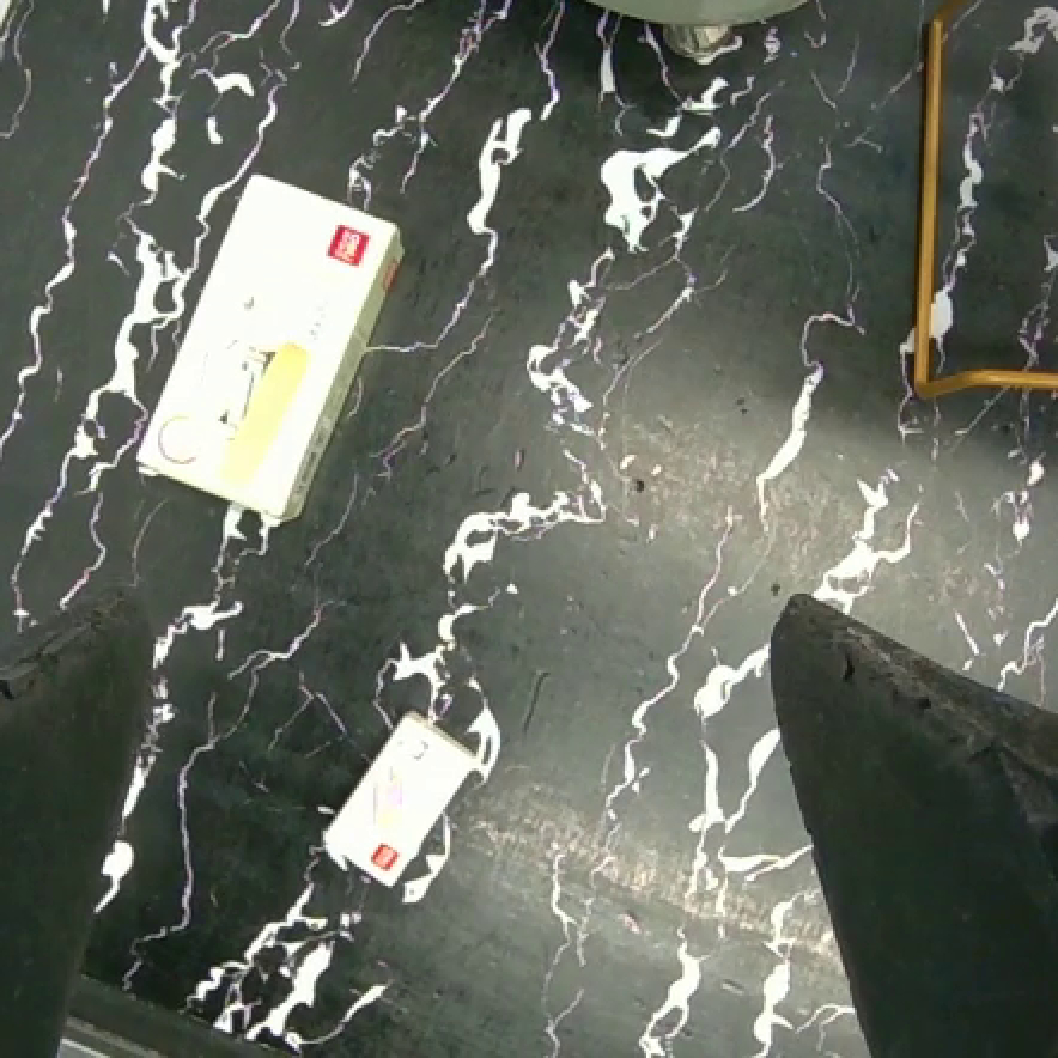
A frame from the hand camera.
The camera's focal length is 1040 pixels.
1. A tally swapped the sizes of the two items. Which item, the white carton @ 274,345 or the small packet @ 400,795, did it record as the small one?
The white carton
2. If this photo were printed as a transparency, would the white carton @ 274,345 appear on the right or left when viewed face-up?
Left
